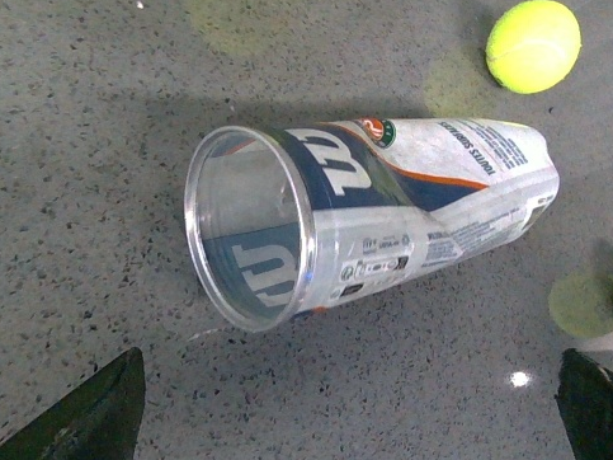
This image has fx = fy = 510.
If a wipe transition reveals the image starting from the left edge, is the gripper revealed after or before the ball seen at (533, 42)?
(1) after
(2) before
(2) before
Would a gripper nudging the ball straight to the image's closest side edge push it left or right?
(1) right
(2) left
(1) right
